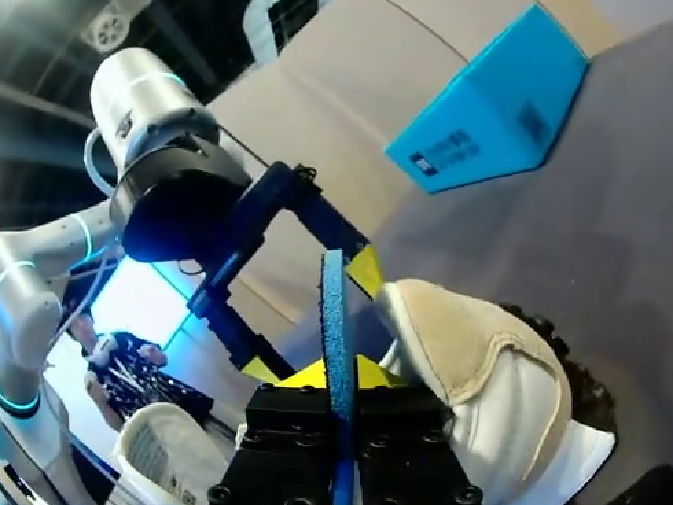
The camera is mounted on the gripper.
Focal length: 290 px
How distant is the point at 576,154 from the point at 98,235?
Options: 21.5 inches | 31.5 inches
31.5 inches
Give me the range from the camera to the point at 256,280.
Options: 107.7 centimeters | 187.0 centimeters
187.0 centimeters
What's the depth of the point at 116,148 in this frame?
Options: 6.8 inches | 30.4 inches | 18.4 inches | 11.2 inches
6.8 inches
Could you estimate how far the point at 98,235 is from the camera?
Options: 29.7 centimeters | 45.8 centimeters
45.8 centimeters
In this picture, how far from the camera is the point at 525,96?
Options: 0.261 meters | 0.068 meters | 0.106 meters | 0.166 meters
0.261 meters
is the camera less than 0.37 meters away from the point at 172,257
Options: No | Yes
Yes
